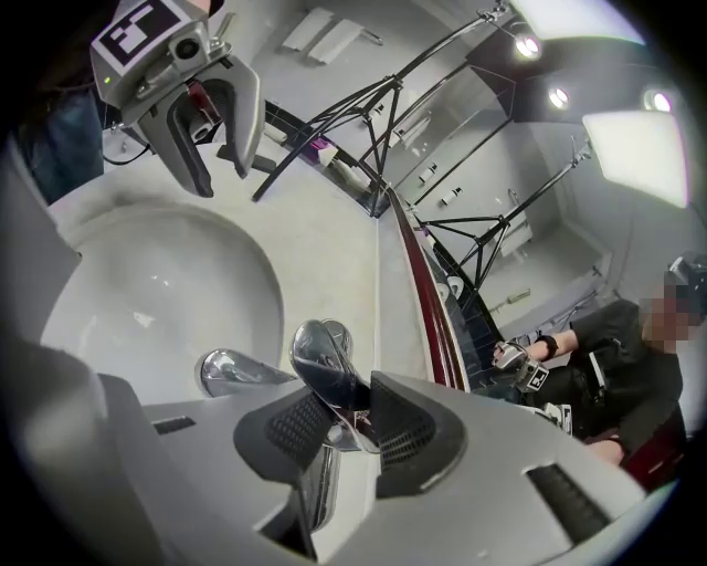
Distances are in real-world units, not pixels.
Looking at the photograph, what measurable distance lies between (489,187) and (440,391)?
152.5 centimetres

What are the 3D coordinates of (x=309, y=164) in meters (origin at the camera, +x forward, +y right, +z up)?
(0.643, -0.205, 0.555)

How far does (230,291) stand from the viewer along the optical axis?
0.266 metres

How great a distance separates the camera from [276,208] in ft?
1.066

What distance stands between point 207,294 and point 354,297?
11.10 inches

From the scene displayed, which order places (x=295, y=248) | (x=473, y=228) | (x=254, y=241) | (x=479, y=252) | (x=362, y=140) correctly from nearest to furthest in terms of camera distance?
(x=254, y=241)
(x=295, y=248)
(x=479, y=252)
(x=362, y=140)
(x=473, y=228)

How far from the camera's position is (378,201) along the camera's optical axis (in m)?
0.699

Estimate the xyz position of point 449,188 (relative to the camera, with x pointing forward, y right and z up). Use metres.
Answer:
(1.021, 0.686, 0.716)

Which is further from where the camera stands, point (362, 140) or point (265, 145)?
point (362, 140)

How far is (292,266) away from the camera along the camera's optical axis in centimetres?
26.9

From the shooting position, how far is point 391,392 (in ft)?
0.261

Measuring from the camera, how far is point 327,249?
0.363 metres

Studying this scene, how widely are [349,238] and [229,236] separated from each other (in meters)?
0.303

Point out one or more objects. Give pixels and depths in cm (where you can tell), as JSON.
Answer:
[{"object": "spout", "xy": [227, 370], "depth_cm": 8.5}, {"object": "faucet lever", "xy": [320, 360]}]

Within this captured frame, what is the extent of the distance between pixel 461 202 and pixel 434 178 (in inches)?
10.69

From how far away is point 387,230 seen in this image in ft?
1.877

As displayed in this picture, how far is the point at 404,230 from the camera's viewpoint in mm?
456

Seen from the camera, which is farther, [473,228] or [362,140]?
[473,228]
